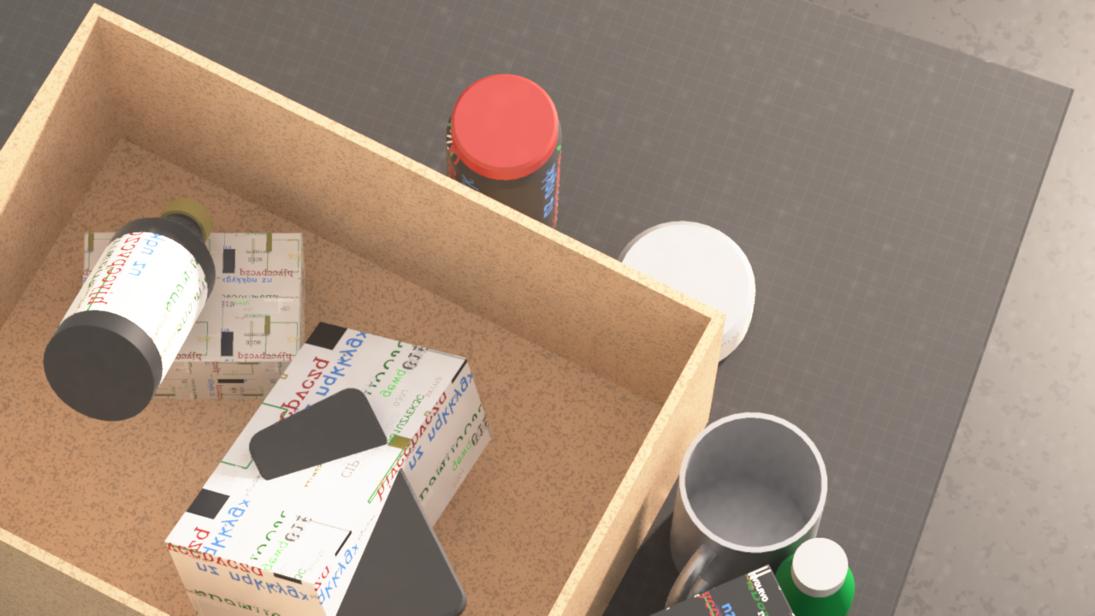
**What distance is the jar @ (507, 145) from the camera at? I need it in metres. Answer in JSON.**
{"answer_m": 2.28}

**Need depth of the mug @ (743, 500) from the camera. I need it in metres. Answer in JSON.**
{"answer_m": 2.36}

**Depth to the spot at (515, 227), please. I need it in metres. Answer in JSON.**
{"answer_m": 2.25}

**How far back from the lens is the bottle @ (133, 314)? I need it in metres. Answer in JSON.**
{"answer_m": 2.21}

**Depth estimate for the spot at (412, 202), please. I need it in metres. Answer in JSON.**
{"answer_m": 2.30}

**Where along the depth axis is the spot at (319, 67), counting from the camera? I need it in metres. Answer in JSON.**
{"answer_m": 2.46}

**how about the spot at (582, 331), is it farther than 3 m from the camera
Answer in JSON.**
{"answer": false}

